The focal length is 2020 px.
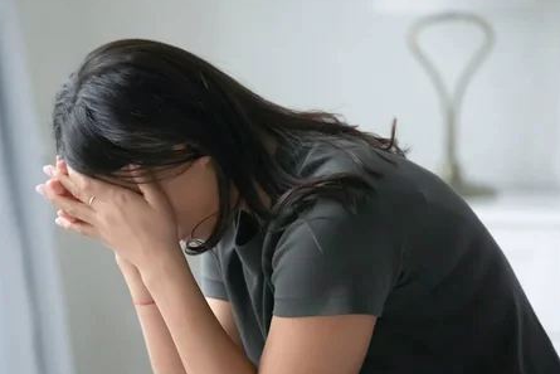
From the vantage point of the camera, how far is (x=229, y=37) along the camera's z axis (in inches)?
198

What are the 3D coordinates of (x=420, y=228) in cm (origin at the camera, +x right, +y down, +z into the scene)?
(15, 4, 211)

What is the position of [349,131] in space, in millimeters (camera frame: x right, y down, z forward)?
(82, -66, 2407)

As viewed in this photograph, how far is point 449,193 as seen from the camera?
224 cm

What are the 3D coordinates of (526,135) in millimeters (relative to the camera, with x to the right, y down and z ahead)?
(554, -116, 4551)

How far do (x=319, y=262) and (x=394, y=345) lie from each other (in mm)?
206

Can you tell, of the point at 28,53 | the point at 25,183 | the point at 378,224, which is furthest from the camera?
the point at 28,53

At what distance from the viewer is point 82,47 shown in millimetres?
5156

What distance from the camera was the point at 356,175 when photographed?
208 centimetres

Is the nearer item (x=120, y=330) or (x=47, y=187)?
(x=47, y=187)

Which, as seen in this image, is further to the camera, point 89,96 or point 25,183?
point 25,183

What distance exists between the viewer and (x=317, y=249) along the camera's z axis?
203 cm

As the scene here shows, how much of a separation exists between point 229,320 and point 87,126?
550 millimetres

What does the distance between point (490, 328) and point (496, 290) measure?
43 mm

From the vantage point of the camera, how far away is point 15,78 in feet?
13.4

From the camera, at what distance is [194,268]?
5.12m

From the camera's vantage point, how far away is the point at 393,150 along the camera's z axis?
99.0 inches

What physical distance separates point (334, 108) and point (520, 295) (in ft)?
8.53

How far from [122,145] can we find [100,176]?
0.30 ft

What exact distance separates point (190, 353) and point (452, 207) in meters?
0.33

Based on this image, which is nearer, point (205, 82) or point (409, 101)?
point (205, 82)

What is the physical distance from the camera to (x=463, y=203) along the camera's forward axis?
226cm

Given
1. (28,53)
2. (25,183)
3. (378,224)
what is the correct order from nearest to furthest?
(378,224), (25,183), (28,53)
